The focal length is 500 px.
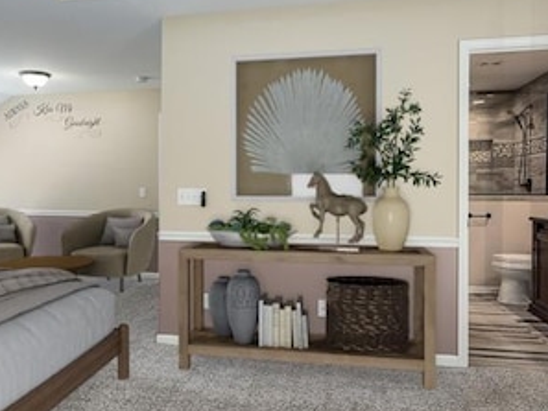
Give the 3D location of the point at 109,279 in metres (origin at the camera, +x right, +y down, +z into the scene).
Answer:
(-1.82, 0.80, 5.35)

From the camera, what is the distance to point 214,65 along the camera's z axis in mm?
3520

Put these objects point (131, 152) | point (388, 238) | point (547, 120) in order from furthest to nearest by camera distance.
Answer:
point (131, 152), point (547, 120), point (388, 238)

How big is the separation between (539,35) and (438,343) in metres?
2.02

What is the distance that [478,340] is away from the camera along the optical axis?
3.92 metres

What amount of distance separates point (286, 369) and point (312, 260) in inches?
29.5

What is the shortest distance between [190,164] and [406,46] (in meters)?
1.65

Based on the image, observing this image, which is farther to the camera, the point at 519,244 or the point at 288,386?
the point at 519,244

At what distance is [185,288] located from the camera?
10.2ft

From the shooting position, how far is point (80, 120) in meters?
6.28

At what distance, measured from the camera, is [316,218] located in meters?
3.37

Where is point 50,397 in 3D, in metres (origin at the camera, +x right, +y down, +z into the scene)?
(-0.95, 0.81, 2.06)

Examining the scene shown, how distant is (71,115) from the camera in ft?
20.7

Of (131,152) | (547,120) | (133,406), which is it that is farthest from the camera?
(131,152)

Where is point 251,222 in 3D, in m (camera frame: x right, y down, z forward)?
(-0.16, 0.10, 3.23)

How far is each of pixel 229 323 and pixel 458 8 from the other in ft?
8.13

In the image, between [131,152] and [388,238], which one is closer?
[388,238]

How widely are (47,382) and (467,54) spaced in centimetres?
301

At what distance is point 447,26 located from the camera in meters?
3.28

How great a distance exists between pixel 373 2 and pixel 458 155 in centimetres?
114

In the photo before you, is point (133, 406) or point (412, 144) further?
point (412, 144)

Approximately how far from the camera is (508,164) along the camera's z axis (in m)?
5.60

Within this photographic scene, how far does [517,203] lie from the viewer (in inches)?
217
